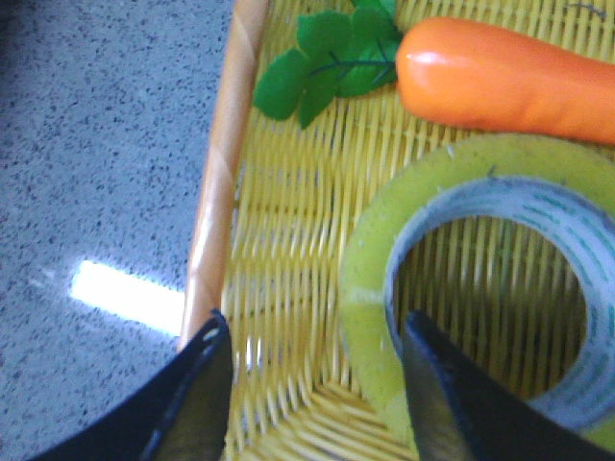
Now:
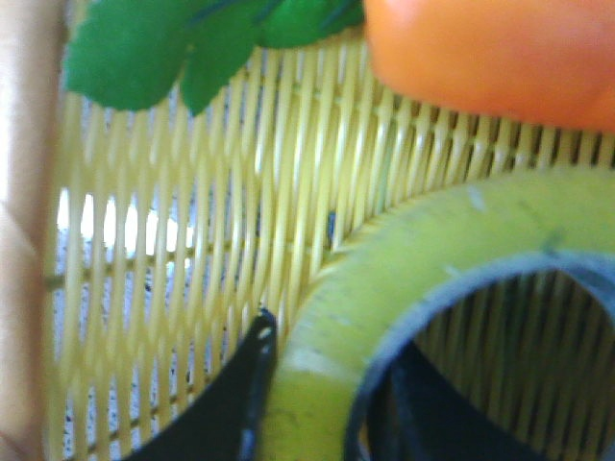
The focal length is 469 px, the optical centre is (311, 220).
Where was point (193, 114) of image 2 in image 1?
[301, 128]
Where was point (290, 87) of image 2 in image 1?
[352, 121]
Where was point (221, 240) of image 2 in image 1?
[311, 208]
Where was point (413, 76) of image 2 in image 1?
[426, 106]
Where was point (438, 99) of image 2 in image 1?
[442, 119]
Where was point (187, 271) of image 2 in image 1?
[293, 222]
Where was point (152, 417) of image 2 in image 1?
[271, 311]
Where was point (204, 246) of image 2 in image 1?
[302, 209]
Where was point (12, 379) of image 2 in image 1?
[213, 253]
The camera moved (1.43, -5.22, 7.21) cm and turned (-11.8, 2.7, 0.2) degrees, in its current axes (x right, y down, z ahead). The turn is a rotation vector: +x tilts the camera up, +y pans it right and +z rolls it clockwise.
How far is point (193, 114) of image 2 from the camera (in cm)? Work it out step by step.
Same point in image 1: (301, 128)
Lens distortion: small
Without the rotation = (301, 128) rotated by (11.8, -2.7, -0.2) degrees = (277, 22)
Shift in y = 22 - 114 = -92 px
Pixels from centre = 22 - 220 = -198 px
Depth = (focal length · move down - pixels from centre · move ahead) / shift = (469 · (-5.22) - (-198) · 7.21) / (-92) = (-2448.18 - (-1427.58)) / (-92) = -1020.6 / (-92) = 11.1 cm
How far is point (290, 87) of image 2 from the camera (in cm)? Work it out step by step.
Same point in image 1: (352, 121)
Lens distortion: small
Without the rotation = (352, 121) rotated by (11.8, -2.7, -0.2) degrees = (331, 14)
Shift in y = 14 - 87 = -73 px
Pixels from centre = 14 - 220 = -206 px
Depth = (focal length · move down - pixels from centre · move ahead) / shift = (469 · (-5.22) - (-206) · 7.21) / (-73) = (-2448.18 - (-1485.26)) / (-73) = -962.92 / (-73) = 13.2 cm
